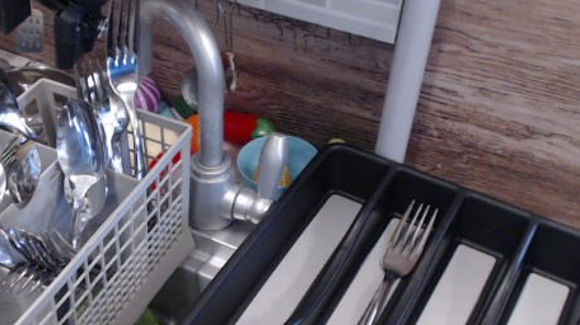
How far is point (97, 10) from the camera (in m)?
0.465
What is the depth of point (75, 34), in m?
0.478
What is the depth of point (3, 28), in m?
0.522
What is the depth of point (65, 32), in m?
0.479
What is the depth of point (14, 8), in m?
0.521
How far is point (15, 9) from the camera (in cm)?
52.3
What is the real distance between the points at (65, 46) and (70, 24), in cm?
2.3
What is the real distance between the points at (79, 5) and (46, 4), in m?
0.028
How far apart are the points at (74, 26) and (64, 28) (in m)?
0.009
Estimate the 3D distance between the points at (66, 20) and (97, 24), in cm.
1.8
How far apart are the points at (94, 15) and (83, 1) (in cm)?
1.3
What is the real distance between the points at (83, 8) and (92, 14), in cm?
0.6
